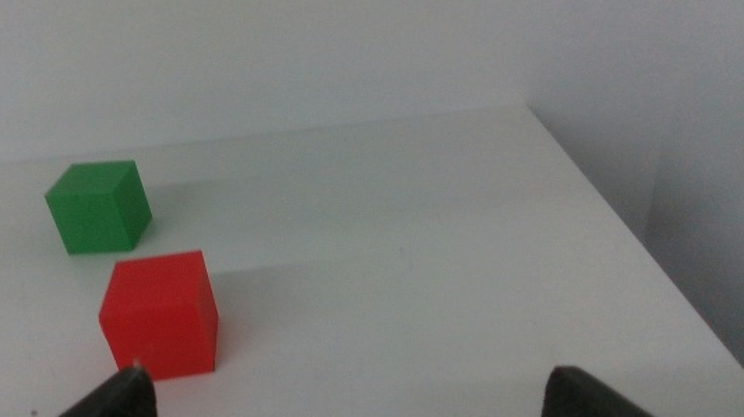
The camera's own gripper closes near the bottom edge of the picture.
**Determine if the green cube at <97, 207> is positioned left of the end effector. (yes/no)**
yes

**Please estimate the fingertips' distance from the red cube at <159, 315>. Give it in centimeters. Just the number.**
21.9

